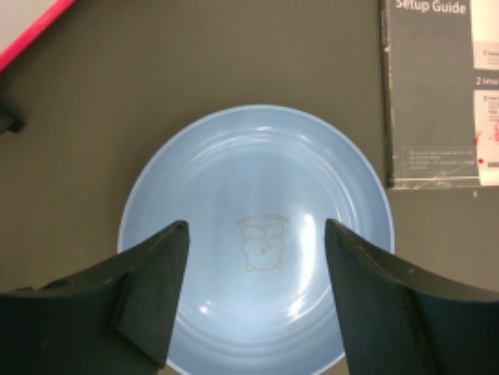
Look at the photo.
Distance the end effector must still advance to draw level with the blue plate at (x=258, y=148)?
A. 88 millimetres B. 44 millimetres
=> A
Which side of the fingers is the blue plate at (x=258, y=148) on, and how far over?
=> 2 millimetres to the right
